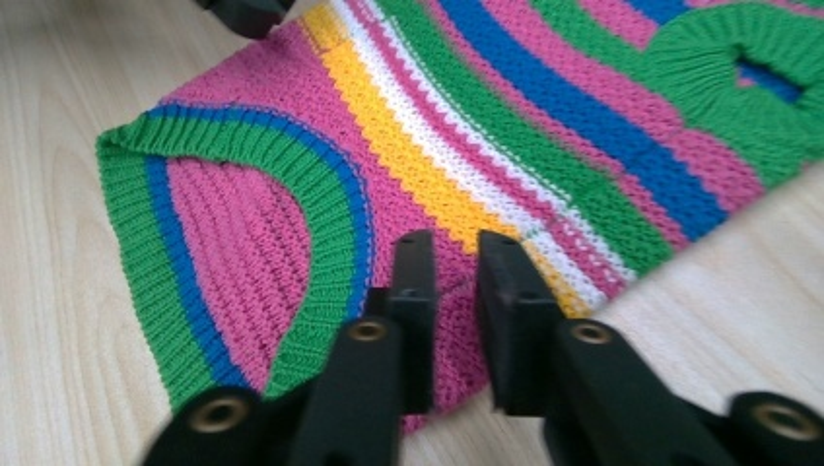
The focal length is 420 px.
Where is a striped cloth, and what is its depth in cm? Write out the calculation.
Pixel: (580, 125)
Edges: (107, 204), (747, 204)
Size in the image = 747 − 107 = 640 px
True size ≈ 21.6 cm
Depth = focal length × true size / size in the image = 420 × 21.6 / 640 = 14.2 cm
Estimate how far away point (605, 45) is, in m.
0.15
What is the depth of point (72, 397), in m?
0.14
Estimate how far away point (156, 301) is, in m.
0.14
